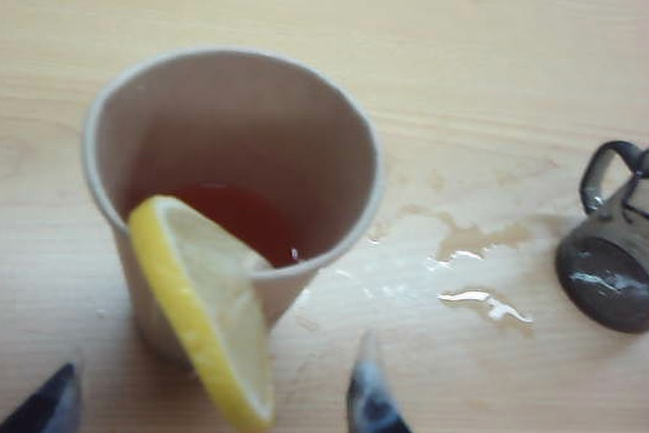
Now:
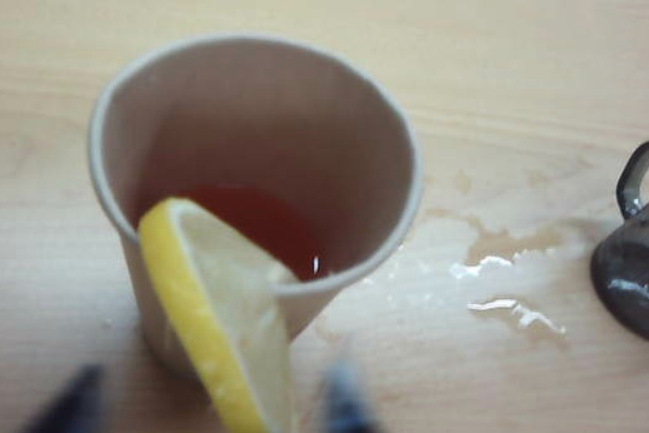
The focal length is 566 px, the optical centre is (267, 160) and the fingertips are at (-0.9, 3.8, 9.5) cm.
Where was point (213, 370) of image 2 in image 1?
[193, 340]
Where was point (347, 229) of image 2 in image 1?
[320, 223]
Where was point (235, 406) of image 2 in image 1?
[214, 370]
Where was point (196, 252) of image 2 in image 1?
[180, 241]
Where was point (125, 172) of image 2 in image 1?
[117, 173]
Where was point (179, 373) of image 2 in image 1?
[168, 356]
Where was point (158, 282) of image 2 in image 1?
[145, 266]
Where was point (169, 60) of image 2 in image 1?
[155, 72]
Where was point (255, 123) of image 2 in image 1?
[235, 128]
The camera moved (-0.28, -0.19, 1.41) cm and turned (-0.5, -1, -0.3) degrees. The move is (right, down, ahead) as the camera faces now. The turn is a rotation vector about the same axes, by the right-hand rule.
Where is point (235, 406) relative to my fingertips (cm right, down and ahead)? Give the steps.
Same point in image 1: (214, 370)
Lens distortion: small
Corrected for the turn = (214, 370) rotated by (0.5, 1, 0.3) degrees = (223, 364)
Shift in y = 364 - 406 = -42 px
Pixels from centre = 364 - 160 = 204 px
Depth = (focal length · move down - pixels from centre · move ahead) / shift = (566 · (-0.19) - 204 · 1.41) / (-42) = (-107.54 - 287.64) / (-42) = -395.18 / (-42) = 9.4 cm
Right of the camera = (x - centre x) · depth / focal length = (235 - 267) · 9.4 / 566 = -0.5 cm
Down from the camera = (y - centre y) · depth / focal length = (406 - 160) · 9.4 / 566 = 4.1 cm
Offset = (right, down, depth) - fingertips = (-0.5, 4.1, 9.4) - (-0.9, 3.8, 9.5) = (0.4, 0.3, -0.1) cm
If I closed now, would that point be between the fingertips? yes
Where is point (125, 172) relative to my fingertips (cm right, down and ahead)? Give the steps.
Same point in image 1: (117, 173)
Lens distortion: small
Corrected for the turn = (117, 173) rotated by (0.5, 1, 0.3) degrees = (127, 167)
Shift in y = 167 - 172 = -5 px, too small to triangulate
Depth ≈ 14.6 cm
Right of the camera = (x - centre x) · depth / focal length = (125 - 267) · 14.6 / 566 = -3.7 cm
Down from the camera = (y - centre y) · depth / focal length = (172 - 160) · 14.6 / 566 = 0.3 cm
Offset = (right, down, depth) - fingertips = (-3.7, 0.3, 14.6) - (-0.9, 3.8, 9.5) = (-2.8, -3.5, 5.1) cm
If I closed now, would that point be between the fingertips? no
